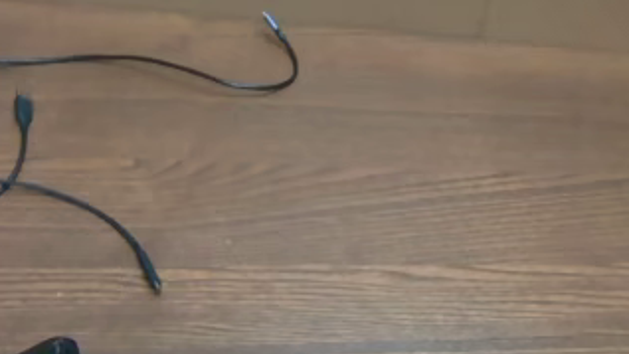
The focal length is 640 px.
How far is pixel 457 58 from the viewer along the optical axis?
79.1 centimetres

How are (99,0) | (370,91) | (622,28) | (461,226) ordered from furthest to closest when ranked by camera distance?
(622,28)
(99,0)
(370,91)
(461,226)

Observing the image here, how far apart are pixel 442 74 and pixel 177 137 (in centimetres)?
32.1

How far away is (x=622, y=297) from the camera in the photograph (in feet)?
1.79

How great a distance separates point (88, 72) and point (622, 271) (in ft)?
1.85

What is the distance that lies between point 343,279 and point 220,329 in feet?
0.34

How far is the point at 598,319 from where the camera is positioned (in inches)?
20.75

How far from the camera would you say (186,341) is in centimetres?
48.5

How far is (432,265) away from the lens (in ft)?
1.82

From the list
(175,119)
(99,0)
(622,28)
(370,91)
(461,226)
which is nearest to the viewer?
(461,226)

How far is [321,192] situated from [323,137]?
7.8 cm

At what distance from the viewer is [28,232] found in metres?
0.54

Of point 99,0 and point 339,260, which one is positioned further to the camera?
point 99,0

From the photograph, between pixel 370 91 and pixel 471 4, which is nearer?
pixel 370 91

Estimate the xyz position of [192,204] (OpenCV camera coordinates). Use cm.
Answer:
(-10.2, 2.3, 57.7)

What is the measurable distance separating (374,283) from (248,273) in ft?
0.34

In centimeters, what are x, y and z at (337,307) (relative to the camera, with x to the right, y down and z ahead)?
(2.0, 10.3, 51.6)

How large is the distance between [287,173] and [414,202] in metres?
0.12

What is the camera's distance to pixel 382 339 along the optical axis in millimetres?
499

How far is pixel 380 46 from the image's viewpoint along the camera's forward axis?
78.9 centimetres

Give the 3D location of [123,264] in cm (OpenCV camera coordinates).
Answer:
(-14.5, 6.7, 52.7)

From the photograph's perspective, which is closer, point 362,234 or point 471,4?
point 362,234

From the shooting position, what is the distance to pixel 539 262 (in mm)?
566
